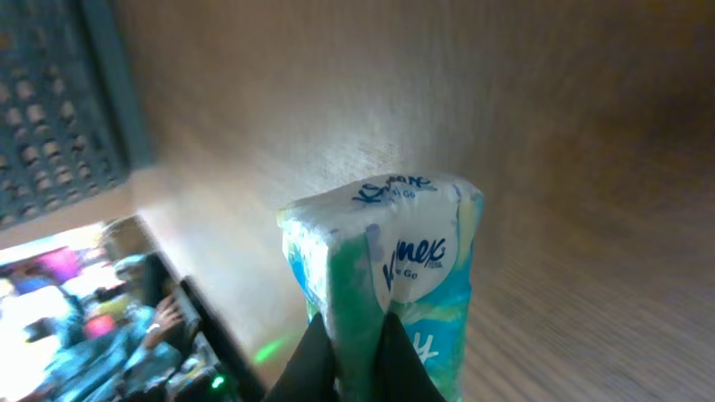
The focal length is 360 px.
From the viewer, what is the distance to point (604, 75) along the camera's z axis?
0.085 m

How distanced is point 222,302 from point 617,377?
0.427 m

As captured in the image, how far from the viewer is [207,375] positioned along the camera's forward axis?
0.458m

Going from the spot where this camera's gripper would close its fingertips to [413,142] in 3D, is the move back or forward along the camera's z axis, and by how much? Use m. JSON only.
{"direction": "forward", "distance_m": 0.042}

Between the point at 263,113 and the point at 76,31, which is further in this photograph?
the point at 76,31

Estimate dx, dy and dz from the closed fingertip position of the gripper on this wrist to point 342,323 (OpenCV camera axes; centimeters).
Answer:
(-0.2, -1.0, -2.1)

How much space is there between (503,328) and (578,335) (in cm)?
2.6

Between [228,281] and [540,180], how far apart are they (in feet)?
1.202

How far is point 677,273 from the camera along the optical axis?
0.087m

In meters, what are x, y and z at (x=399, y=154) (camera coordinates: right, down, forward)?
(0.018, -0.018, 0.144)

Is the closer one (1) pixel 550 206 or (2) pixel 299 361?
(2) pixel 299 361

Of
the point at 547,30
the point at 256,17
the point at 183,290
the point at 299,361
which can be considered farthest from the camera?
the point at 183,290

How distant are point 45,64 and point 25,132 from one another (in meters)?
0.075

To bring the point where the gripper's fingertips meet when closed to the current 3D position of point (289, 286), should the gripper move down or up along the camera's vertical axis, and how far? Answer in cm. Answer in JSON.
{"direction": "down", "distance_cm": 3.0}

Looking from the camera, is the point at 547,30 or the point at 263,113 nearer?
the point at 547,30

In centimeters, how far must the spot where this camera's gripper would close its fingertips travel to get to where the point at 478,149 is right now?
6.9

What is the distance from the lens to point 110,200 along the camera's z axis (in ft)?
2.290

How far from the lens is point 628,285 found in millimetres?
96

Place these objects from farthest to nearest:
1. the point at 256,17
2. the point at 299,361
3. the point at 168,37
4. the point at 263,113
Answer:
the point at 168,37 → the point at 263,113 → the point at 256,17 → the point at 299,361

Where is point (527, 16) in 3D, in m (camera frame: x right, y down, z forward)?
(0.045, -0.048, 0.094)

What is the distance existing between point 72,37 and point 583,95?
477mm

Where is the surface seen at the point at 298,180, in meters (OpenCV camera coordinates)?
(-0.032, -0.011, 0.211)

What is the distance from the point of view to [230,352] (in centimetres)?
48.5

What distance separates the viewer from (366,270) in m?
0.074

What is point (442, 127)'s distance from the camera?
0.125 metres

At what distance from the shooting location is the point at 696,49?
7.3 cm
